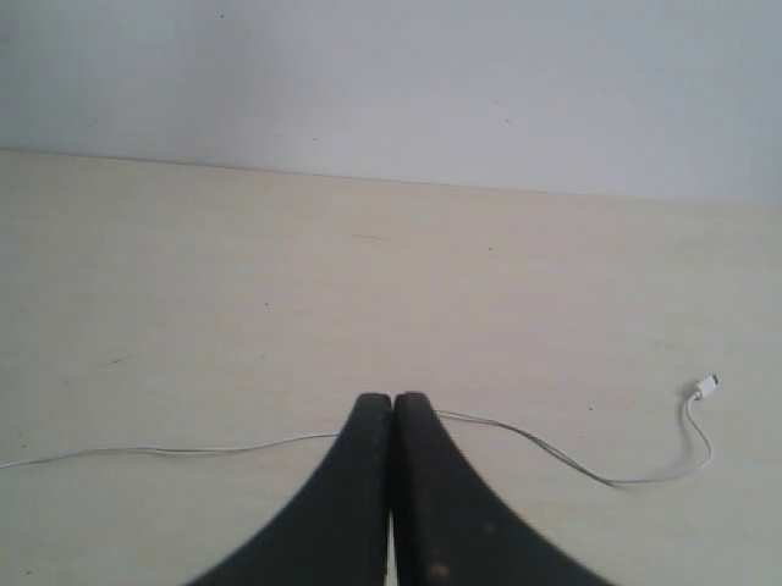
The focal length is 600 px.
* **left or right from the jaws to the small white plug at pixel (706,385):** Right.
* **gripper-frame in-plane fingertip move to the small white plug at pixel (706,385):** 9.1 inches to the right, 6.2 inches down.
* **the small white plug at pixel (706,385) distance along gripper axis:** 10.8 inches.
